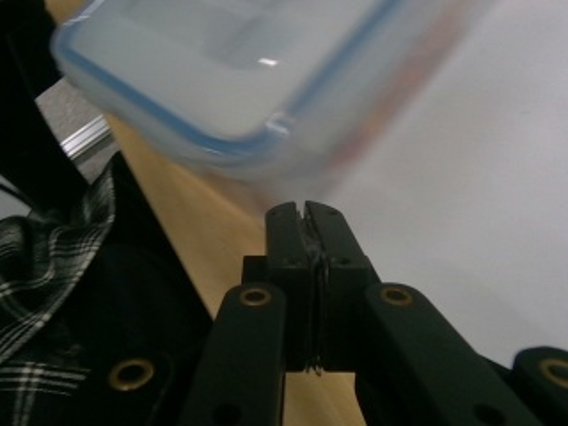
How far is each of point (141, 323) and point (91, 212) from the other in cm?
15.3

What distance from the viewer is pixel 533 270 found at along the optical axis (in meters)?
0.15

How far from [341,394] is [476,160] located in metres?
0.12

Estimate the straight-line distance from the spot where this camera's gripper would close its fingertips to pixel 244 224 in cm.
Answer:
8.5

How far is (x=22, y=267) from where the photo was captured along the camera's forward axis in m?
0.28

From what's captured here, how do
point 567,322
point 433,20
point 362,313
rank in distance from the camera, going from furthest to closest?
point 433,20 → point 567,322 → point 362,313

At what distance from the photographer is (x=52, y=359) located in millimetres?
240

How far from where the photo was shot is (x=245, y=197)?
199 millimetres

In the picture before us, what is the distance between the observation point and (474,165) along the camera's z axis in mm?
175

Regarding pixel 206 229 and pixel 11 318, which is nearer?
pixel 206 229

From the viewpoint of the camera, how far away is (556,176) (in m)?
0.16

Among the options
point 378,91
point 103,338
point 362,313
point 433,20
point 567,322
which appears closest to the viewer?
point 362,313

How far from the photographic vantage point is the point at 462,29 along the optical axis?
20.6 centimetres

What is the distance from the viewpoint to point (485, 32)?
0.20m

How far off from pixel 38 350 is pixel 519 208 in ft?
0.94

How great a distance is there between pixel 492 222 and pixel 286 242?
0.381ft

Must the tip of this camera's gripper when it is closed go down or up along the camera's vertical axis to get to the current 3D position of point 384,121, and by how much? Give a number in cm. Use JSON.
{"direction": "up", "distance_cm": 4.9}

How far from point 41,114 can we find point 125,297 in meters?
0.26

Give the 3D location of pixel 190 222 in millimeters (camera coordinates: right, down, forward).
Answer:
(-49, 5, 202)

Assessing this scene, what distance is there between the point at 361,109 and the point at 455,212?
6.2cm

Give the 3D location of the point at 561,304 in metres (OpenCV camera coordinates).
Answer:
(0.102, 0.034, 0.145)

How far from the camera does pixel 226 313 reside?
0.07 meters

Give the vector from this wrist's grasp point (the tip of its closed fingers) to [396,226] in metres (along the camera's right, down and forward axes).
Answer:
(0.040, -0.003, 0.039)

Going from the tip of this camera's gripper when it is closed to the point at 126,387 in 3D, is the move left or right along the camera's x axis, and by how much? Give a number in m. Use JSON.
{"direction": "left", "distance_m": 0.025}

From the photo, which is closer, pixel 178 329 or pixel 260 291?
pixel 260 291

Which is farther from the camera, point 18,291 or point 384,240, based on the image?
point 18,291

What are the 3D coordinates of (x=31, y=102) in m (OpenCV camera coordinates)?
(-0.257, -0.113, 0.378)
